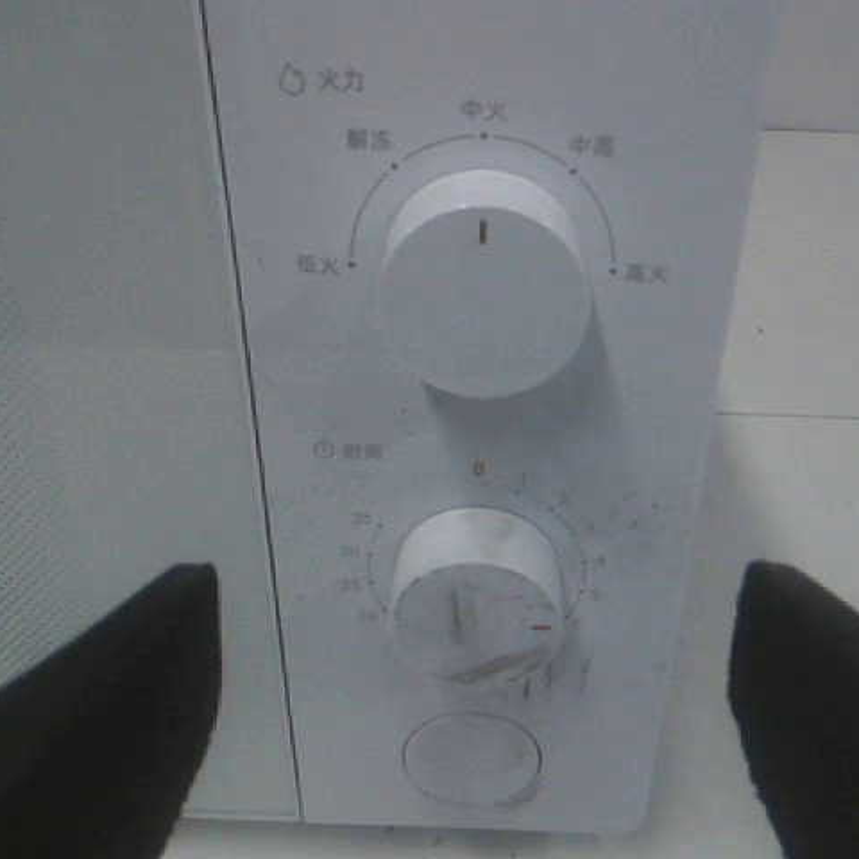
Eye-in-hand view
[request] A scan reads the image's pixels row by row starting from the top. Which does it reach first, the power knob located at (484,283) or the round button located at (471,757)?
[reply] the power knob
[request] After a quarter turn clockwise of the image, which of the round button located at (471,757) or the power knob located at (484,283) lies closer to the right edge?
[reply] the power knob
